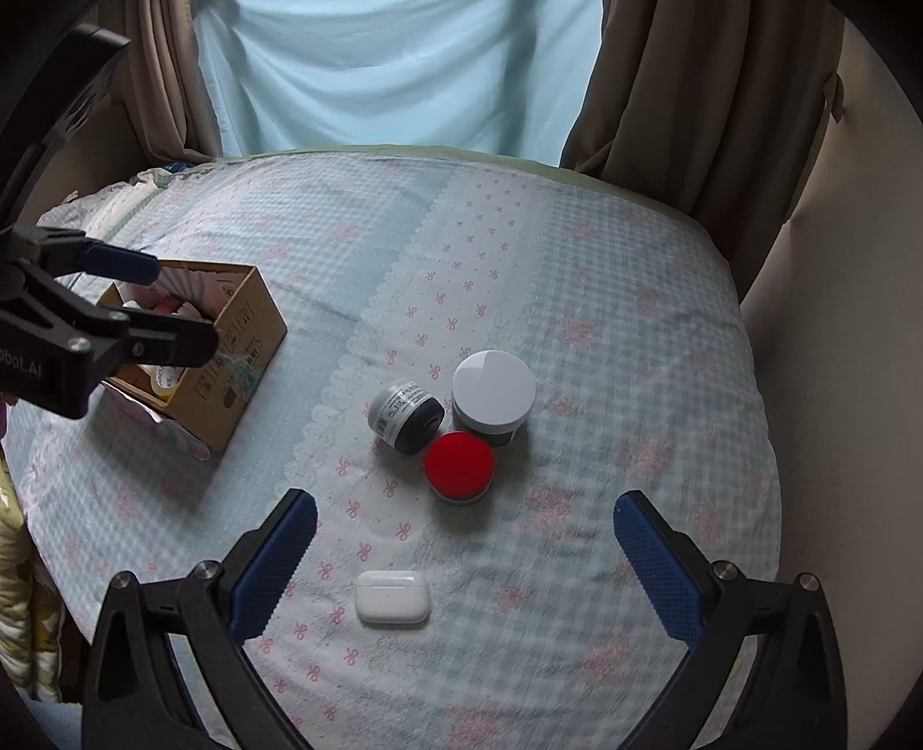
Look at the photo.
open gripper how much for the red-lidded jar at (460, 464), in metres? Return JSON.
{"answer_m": 0.056}
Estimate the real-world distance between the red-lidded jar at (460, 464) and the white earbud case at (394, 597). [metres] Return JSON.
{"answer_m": 0.117}
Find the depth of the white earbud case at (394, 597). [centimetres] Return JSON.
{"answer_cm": 23.5}
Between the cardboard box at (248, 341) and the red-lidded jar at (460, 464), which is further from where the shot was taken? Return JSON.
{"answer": "cardboard box"}
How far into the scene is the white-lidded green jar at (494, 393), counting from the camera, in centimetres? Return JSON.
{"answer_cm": 28.0}
